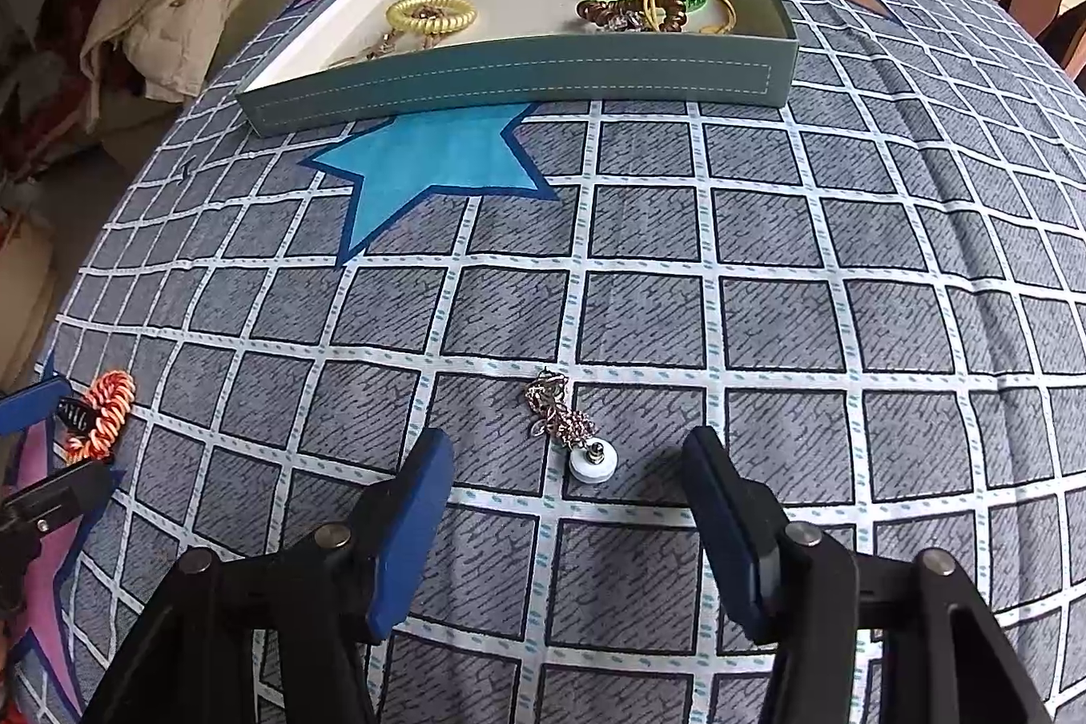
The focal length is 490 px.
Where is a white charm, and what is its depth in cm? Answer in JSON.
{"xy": [585, 470], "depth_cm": 12.1}
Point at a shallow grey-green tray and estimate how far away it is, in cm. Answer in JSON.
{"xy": [527, 47], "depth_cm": 18.6}
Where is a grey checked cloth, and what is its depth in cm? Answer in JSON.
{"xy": [905, 283], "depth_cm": 14.0}
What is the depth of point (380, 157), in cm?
20.9
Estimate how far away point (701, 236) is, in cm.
16.2
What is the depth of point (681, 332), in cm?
14.3
